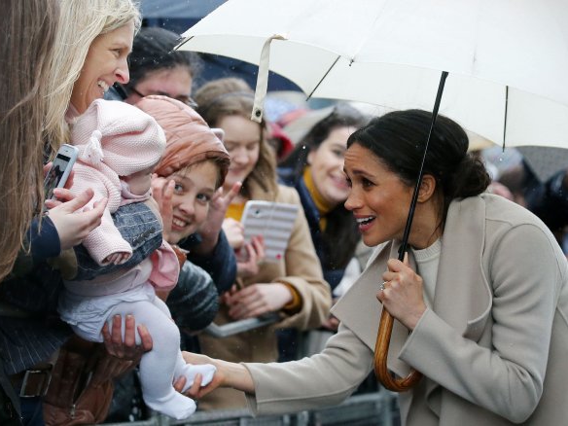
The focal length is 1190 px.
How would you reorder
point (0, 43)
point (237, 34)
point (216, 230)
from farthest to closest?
point (216, 230)
point (237, 34)
point (0, 43)

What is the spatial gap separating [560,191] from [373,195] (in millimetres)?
3614

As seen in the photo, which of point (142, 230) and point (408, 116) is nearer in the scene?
point (142, 230)

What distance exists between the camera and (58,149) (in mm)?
3436

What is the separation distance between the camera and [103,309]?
3580 millimetres

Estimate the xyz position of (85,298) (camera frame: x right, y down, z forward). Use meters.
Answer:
(-0.60, 0.26, 3.60)

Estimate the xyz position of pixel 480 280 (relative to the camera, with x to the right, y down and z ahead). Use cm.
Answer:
(65, 22, 393)

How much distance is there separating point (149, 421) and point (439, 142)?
154 centimetres

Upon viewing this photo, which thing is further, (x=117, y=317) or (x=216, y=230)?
(x=216, y=230)

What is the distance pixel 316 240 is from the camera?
21.0 feet

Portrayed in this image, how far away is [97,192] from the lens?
11.1ft

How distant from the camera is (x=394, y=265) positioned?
390 centimetres

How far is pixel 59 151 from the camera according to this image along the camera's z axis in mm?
3346

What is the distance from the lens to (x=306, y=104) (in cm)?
850

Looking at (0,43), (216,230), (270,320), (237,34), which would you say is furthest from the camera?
(270,320)

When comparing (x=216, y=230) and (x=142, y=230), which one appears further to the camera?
(x=216, y=230)

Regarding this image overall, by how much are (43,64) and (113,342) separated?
0.88m

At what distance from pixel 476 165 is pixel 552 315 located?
0.60 meters

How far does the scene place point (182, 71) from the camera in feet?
16.3

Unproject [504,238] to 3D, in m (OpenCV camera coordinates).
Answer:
(0.72, 0.08, 3.91)

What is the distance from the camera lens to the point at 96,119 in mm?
3511

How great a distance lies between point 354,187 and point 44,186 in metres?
1.21

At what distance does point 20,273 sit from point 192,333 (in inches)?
59.7
